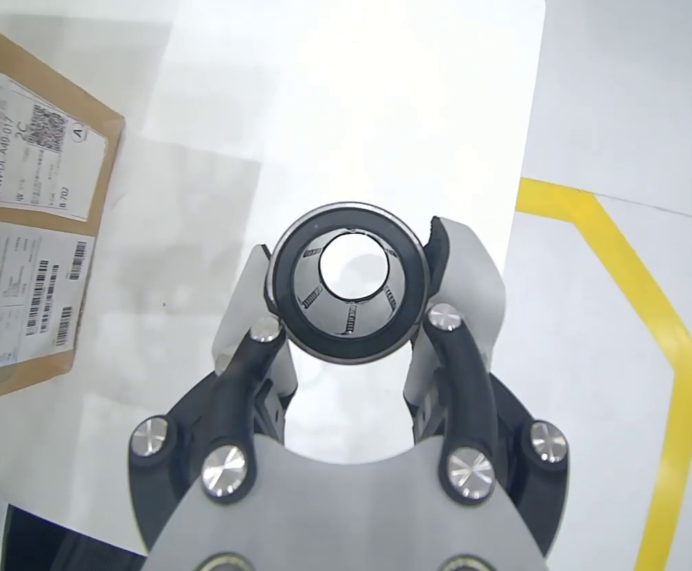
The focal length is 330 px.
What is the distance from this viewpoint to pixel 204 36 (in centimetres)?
27.7

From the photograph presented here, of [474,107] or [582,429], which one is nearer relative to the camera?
[474,107]

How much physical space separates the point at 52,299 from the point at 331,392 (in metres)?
0.233

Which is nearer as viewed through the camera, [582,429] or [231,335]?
[231,335]

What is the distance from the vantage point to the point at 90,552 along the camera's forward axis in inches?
23.83

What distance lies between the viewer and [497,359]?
0.836m

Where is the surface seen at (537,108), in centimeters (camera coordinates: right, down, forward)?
(52.6, -48.8, 81.2)

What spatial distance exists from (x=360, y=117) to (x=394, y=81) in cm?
4.5

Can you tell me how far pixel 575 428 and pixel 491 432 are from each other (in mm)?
1002

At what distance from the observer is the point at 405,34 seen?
26.2cm

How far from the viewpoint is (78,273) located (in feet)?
0.919

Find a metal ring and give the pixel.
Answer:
[353,326]

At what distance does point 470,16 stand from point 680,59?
112.9 centimetres

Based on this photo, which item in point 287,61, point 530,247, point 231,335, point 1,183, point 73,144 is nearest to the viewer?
point 231,335

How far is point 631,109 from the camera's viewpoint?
79.5cm

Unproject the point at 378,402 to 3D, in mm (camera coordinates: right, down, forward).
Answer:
(25, 97, 284)

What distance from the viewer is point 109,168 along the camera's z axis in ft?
0.930

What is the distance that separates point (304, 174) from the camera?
0.910 feet
